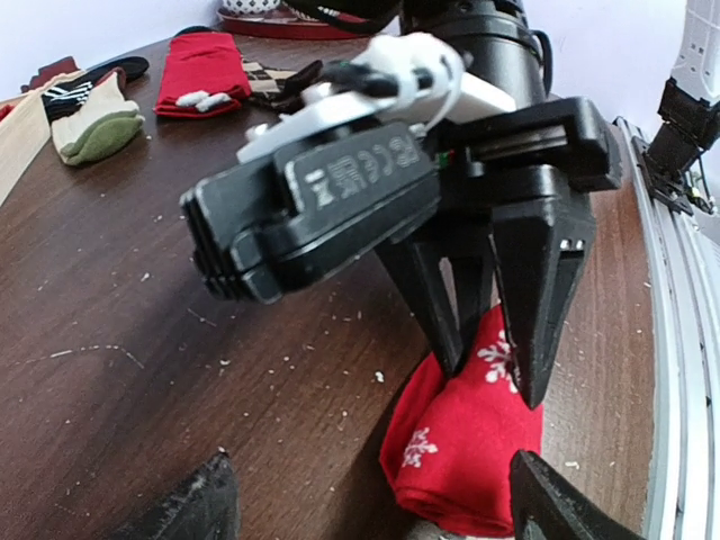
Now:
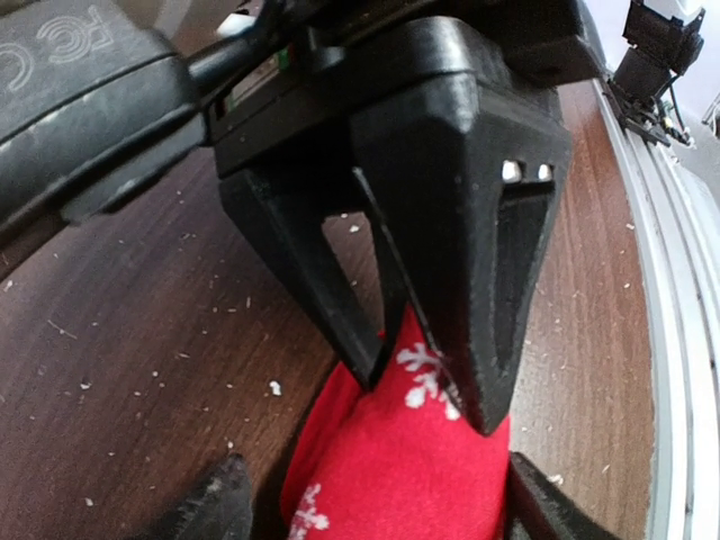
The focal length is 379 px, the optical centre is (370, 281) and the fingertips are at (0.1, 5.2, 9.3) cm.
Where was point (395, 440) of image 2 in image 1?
[478, 402]
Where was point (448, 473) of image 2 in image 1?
[509, 424]
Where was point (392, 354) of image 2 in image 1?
[472, 352]
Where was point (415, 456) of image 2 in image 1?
[490, 412]
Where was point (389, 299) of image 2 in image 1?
[465, 319]
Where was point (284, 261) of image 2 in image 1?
[412, 285]
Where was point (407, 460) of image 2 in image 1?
[486, 414]
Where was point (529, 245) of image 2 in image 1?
[565, 289]
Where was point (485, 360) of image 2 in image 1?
[538, 353]
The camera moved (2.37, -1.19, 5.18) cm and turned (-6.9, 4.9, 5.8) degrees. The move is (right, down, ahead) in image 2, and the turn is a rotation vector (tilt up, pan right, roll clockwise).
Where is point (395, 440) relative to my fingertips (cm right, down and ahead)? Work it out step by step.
In image 1: (478, 402)
Lens distortion: small
With the camera's turn undone = (478, 402) rotated by (6.9, -4.9, -5.8) degrees = (450, 342)
Parallax in y = 342 - 440 = -98 px
Pixels from centre = 342 - 281 = 61 px
Depth = (focal length * move down - pixels from centre * move ahead) / parallax = (379 * (-1.19) - 61 * 5.18) / (-98) = (-451.01 - 315.98) / (-98) = -766.99 / (-98) = 7.8 cm
Right of the camera ~ 0.6 cm
Down from the camera ~ 3.5 cm
Offset = (right, down, depth) - fingertips = (0.6, 3.5, 7.8) - (0.1, 5.2, 9.3) = (0.5, -1.7, -1.5) cm
Between the fingers? no
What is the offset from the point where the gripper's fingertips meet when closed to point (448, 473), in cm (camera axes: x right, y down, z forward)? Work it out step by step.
In image 1: (509, 424)
Lens distortion: large, but it has little effect on this depth
With the camera's turn undone = (509, 424) rotated by (6.9, -4.9, -5.8) degrees = (480, 359)
Parallax in y = 359 - 473 = -114 px
Pixels from centre = 359 - 281 = 78 px
Depth = (focal length * move down - pixels from centre * move ahead) / parallax = (379 * (-1.19) - 78 * 5.18) / (-114) = (-451.01 - 404.04) / (-114) = -855.05 / (-114) = 7.5 cm
Right of the camera ~ 1.7 cm
Down from the camera ~ 4.2 cm
Offset = (right, down, depth) - fingertips = (1.7, 4.2, 7.5) - (0.1, 5.2, 9.3) = (1.6, -1.0, -1.8) cm
Between the fingers? maybe
